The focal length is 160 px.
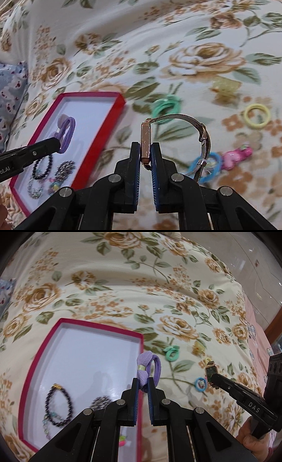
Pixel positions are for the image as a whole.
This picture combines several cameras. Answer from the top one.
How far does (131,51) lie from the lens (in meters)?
0.412

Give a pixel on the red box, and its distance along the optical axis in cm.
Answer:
(98, 143), 24.8 cm

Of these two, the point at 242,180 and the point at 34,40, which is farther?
the point at 34,40

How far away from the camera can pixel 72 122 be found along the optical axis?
0.195 meters

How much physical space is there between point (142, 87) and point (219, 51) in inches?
6.67

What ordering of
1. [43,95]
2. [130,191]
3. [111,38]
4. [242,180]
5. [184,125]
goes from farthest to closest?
[43,95], [111,38], [184,125], [242,180], [130,191]

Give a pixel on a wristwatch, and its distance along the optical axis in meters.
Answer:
(146,140), 0.123 meters

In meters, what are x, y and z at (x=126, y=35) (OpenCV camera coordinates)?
(-0.046, -0.255, 0.472)

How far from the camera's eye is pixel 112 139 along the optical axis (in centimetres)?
26.6

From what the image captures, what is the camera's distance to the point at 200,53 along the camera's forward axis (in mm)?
285

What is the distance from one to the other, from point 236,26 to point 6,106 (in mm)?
900

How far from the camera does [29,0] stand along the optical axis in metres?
0.413

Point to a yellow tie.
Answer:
(257, 116)

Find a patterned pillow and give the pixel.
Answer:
(2, 98)

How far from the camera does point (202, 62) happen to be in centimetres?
26.8

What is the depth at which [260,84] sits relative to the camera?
0.188 m

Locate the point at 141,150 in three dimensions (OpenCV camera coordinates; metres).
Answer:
(0.000, 0.027, 0.119)

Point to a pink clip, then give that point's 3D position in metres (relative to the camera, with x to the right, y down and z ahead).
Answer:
(238, 154), at (0.108, 0.046, 0.152)

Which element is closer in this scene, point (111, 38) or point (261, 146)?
point (261, 146)

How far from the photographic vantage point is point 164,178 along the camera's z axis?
0.264 feet

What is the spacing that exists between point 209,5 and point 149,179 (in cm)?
46.9

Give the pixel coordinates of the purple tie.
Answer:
(66, 131)

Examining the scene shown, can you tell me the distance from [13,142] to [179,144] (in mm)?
640
